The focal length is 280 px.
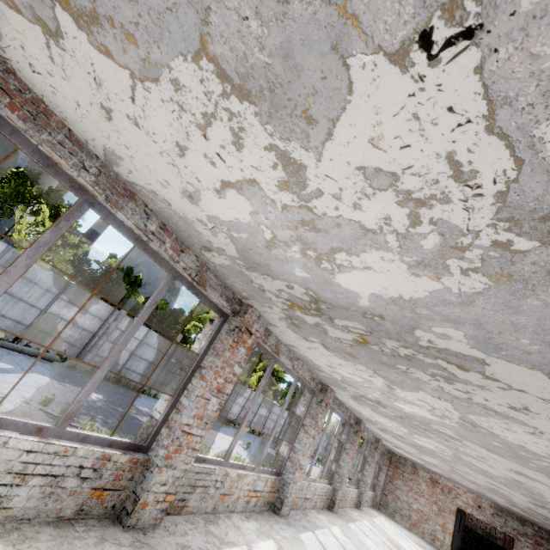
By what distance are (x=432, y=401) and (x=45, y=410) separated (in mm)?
10403

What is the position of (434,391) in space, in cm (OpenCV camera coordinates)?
(225, 165, 389)

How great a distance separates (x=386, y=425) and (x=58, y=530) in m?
8.89

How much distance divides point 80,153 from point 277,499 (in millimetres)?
7975

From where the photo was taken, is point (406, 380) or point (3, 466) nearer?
point (3, 466)

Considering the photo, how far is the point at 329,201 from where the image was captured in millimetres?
1753

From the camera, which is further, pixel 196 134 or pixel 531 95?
pixel 196 134

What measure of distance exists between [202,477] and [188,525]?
23.4 inches

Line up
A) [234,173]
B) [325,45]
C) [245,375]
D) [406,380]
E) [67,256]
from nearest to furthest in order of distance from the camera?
[325,45], [234,173], [406,380], [67,256], [245,375]

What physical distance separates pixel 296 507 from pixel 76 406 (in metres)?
7.34

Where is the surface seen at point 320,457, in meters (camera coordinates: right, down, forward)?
(6.73, 27.25, 41.03)

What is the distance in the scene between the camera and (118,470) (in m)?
3.36

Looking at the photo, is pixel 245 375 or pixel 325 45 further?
pixel 245 375

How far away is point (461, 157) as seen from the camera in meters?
1.17

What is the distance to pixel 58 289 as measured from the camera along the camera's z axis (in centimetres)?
1479

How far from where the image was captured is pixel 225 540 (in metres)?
4.27

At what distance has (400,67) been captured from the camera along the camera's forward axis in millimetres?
1015

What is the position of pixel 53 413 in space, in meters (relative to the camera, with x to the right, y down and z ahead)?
(-6.73, 4.22, 8.36)

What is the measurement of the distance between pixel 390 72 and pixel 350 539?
1077 cm

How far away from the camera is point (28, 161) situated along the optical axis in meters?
61.8

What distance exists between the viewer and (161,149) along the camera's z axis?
2.14m

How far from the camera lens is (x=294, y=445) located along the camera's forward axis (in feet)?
23.6

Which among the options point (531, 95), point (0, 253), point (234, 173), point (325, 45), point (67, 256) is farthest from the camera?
point (67, 256)
